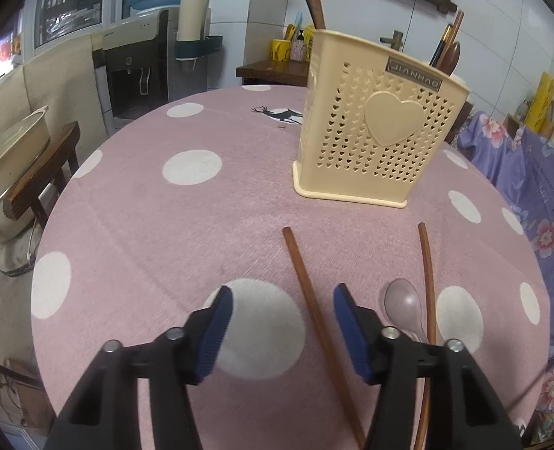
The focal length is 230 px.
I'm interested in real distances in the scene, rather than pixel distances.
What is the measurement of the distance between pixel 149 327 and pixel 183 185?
144 mm

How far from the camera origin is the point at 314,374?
0.393ft

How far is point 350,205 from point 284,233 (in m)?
0.081

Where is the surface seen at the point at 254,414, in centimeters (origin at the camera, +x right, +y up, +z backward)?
(-1.4, -11.0, -10.0)

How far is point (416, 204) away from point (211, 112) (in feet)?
1.130

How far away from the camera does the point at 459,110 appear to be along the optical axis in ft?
0.449

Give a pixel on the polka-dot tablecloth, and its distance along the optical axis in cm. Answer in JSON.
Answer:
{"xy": [152, 222], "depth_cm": 18.5}

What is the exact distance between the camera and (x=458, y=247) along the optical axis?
0.675ft

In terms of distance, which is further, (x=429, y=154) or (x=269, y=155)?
(x=269, y=155)

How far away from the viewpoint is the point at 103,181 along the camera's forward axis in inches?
8.47

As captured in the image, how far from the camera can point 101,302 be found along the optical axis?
0.129 meters

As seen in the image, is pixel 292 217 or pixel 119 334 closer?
pixel 119 334

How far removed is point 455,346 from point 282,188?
0.661 ft

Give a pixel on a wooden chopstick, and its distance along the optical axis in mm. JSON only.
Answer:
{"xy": [309, 297], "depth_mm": 152}

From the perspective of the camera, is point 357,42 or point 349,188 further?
point 349,188

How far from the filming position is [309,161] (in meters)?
0.200

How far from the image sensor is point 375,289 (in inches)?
6.46

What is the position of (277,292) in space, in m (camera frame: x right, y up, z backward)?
(0.001, -0.047, -0.156)

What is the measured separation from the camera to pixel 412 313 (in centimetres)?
15.1
